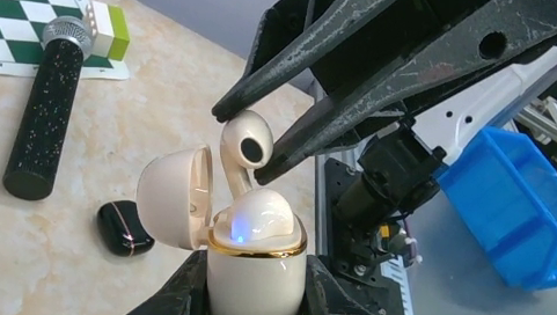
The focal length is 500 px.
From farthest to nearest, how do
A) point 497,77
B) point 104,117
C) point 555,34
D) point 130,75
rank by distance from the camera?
point 130,75 > point 104,117 > point 497,77 > point 555,34

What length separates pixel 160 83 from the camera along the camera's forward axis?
0.62 meters

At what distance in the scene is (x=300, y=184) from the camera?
0.64m

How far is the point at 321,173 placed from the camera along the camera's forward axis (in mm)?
676

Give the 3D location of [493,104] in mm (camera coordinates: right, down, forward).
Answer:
(210, -50, 506)

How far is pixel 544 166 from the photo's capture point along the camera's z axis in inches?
32.95

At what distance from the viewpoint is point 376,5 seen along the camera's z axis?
14.7 cm

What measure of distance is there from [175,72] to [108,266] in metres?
0.32

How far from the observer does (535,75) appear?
0.50 meters

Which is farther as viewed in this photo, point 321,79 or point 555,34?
point 321,79

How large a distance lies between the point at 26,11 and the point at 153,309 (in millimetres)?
587

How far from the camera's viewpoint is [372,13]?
147 mm

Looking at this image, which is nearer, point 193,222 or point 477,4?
point 193,222

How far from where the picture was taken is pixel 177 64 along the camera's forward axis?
673mm

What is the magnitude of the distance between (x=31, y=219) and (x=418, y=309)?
0.44m

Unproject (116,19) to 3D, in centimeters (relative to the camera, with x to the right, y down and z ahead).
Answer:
(-19.5, -16.5, 60.8)

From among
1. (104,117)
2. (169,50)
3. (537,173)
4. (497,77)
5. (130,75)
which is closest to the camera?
(497,77)

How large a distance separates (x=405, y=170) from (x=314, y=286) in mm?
439

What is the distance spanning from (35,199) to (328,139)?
349 mm

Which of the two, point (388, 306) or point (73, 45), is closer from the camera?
point (73, 45)

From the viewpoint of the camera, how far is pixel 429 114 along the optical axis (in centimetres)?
52.6

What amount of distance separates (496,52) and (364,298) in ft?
1.43

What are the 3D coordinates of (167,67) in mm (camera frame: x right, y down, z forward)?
(-145, -116, 658)
